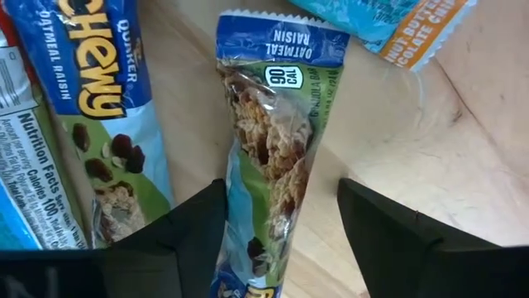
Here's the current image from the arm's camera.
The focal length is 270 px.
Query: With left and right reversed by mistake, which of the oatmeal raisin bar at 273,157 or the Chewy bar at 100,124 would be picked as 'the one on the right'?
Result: the Chewy bar
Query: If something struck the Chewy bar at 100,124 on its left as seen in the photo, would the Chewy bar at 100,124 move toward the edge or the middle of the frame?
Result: the middle
